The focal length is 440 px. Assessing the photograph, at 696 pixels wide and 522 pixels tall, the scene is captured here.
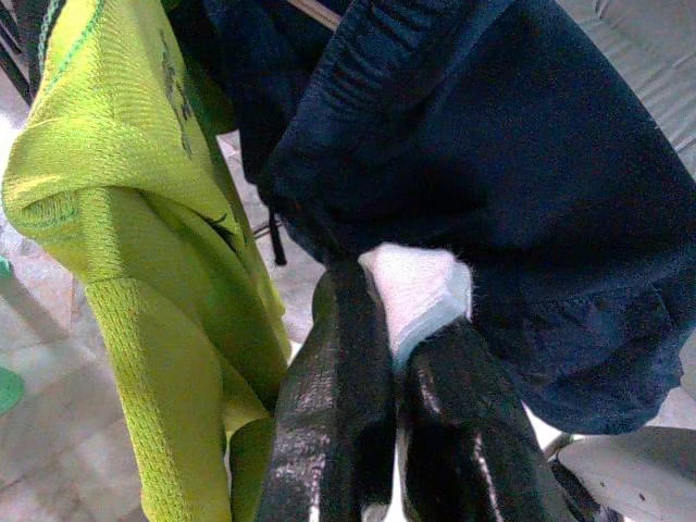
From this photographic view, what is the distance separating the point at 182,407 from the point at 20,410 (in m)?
0.83

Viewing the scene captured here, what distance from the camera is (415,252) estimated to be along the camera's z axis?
0.270 feet

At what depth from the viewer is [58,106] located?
11.2 cm

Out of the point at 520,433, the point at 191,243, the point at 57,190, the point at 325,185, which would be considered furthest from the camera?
the point at 325,185

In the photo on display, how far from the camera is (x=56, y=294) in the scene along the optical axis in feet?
2.70

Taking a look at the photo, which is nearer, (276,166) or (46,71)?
(46,71)

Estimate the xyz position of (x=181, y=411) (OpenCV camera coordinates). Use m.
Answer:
(-0.044, 0.039, 0.114)

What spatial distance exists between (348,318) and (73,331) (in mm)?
901

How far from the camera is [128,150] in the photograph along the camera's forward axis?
0.11m

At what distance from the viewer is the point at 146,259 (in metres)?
0.12

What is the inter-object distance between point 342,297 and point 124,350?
0.210 feet

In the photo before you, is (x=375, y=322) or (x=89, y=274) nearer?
(x=375, y=322)

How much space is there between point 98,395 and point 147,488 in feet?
2.55

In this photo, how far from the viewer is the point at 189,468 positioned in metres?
0.11

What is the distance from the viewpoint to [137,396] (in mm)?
105

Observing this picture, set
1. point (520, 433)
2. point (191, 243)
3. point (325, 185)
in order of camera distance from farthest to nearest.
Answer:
point (325, 185), point (191, 243), point (520, 433)

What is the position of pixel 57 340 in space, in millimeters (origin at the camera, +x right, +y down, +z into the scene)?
(-534, 143, 792)

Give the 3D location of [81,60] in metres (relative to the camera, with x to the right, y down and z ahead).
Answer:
(-0.075, -0.056, 0.121)

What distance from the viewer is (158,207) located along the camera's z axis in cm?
12.9

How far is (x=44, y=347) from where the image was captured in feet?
2.57

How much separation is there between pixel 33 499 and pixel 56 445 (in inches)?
3.06

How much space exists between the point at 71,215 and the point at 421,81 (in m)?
0.13
